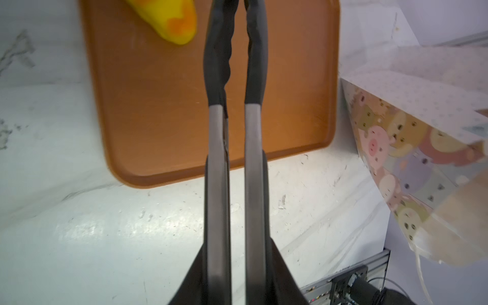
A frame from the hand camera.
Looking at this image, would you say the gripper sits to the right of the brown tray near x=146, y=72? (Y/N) Y
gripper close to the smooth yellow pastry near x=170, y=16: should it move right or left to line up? Left
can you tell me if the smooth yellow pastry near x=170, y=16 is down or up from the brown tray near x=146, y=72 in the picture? Up
